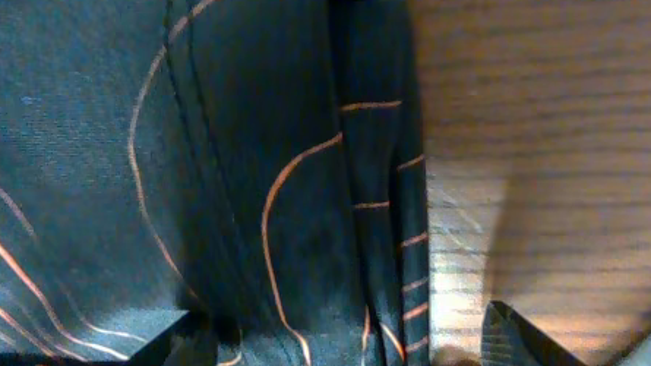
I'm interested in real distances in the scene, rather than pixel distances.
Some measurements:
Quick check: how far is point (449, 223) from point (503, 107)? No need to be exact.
1 inch

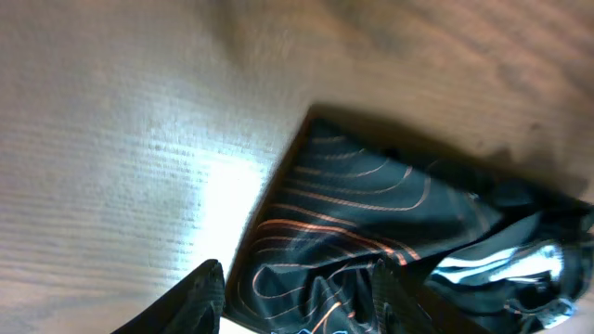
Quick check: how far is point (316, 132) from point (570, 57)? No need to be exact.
6 inches

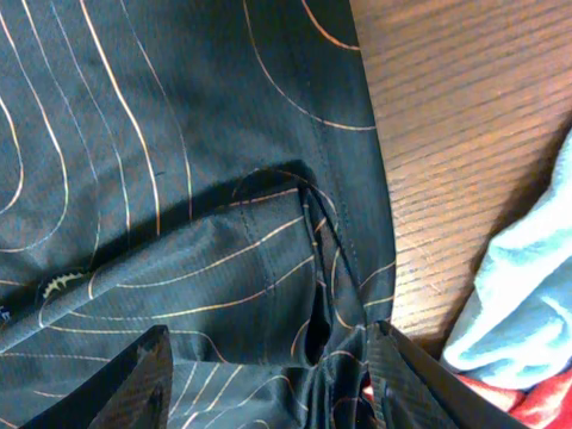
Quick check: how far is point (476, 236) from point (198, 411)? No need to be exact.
6 inches

